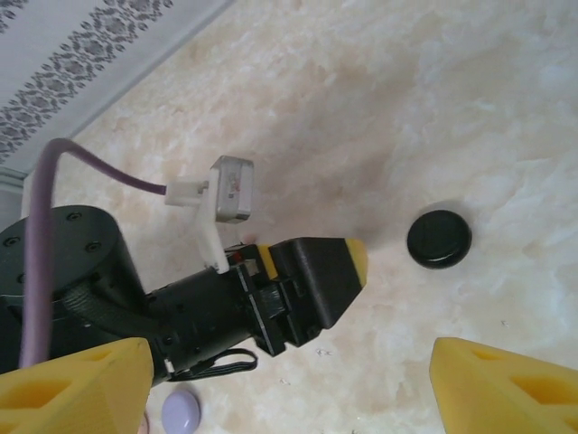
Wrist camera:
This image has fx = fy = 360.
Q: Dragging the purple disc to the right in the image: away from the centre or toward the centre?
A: toward the centre
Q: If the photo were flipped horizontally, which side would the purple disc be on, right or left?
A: right
